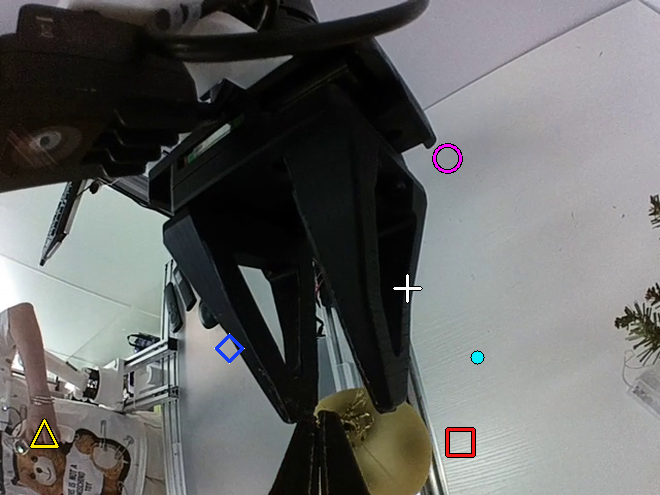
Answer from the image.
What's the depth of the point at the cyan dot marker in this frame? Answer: Roughly 400 millimetres.
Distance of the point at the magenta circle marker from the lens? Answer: It's about 542 millimetres away.
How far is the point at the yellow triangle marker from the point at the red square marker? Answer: Looks like 939 millimetres.
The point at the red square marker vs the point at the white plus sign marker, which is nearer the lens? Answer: the point at the white plus sign marker
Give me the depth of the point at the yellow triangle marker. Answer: Close to 621 millimetres.
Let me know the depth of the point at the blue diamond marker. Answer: It's roughly 661 millimetres from the lens.
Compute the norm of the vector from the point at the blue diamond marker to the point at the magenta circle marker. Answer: They're about 529 millimetres apart.
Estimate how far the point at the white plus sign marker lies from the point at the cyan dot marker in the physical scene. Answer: The distance is about 352 millimetres.
